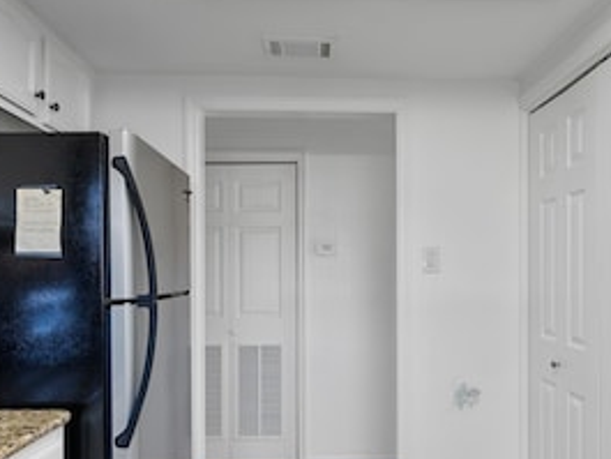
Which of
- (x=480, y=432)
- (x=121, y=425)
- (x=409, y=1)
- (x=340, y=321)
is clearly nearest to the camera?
(x=121, y=425)

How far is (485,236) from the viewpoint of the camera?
286 cm

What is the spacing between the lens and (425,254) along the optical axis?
285 centimetres

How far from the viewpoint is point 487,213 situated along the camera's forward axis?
286cm

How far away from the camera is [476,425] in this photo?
279cm

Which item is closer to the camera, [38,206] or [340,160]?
[38,206]

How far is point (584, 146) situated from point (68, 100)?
2.05 m

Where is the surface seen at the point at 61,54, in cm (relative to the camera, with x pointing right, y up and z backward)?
(-94, 67, -248)

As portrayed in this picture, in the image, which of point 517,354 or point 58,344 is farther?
point 517,354

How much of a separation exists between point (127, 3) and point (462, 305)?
1877 mm

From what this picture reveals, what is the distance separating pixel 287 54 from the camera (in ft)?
8.53

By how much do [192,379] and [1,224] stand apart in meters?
1.19

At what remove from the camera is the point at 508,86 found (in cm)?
289

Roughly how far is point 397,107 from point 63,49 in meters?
1.44

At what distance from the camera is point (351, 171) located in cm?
407

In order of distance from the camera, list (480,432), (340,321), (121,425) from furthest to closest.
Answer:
1. (340,321)
2. (480,432)
3. (121,425)

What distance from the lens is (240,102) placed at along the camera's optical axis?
288 centimetres

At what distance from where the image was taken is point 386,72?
2.81 metres

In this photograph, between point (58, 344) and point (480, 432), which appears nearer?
point (58, 344)

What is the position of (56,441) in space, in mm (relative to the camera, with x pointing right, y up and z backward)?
(-659, -571, -1617)

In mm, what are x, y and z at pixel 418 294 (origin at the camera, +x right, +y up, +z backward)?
(543, -315, -2841)

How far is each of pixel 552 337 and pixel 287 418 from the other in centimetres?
207

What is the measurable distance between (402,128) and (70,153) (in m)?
1.60
